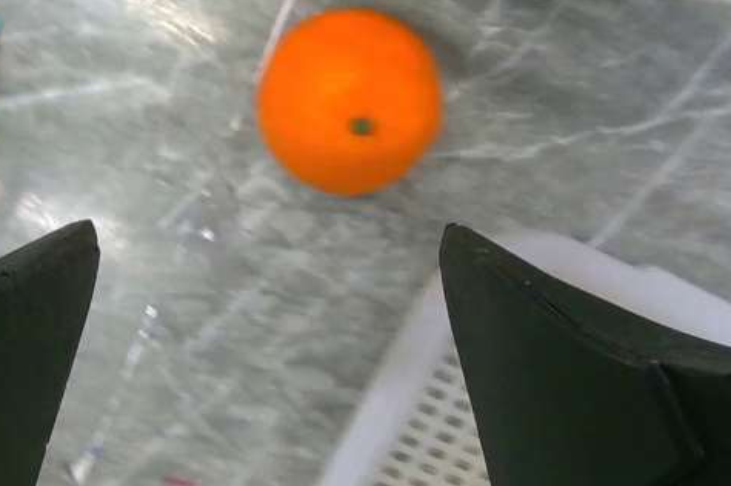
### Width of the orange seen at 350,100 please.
About 2.9 inches

